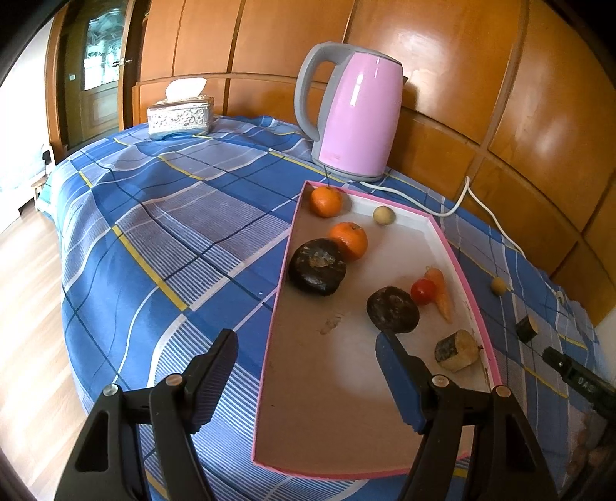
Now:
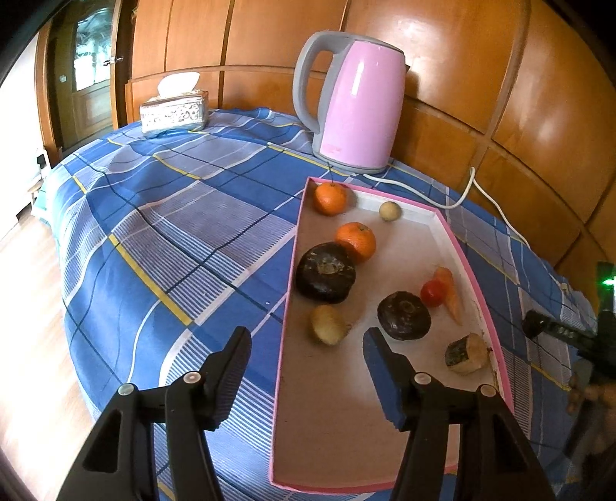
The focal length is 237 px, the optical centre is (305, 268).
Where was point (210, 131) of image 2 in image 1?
[214, 136]
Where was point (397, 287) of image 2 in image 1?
[387, 283]
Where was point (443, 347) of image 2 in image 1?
[433, 342]
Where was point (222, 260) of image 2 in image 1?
[220, 253]
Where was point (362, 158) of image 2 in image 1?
[359, 166]
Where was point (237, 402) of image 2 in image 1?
[226, 386]
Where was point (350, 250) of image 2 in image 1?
[342, 246]
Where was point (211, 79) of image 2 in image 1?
[217, 86]
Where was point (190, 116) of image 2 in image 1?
[196, 120]
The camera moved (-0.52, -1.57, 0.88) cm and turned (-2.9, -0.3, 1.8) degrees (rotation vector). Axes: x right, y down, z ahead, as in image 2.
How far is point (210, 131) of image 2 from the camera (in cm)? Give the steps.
Same point in image 1: (214, 136)
Lens distortion: too large to triangulate
Depth ≈ 45.9 cm
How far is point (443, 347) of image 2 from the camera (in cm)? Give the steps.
Same point in image 1: (433, 342)
Lens distortion: too large to triangulate
Depth ≈ 17.9 cm
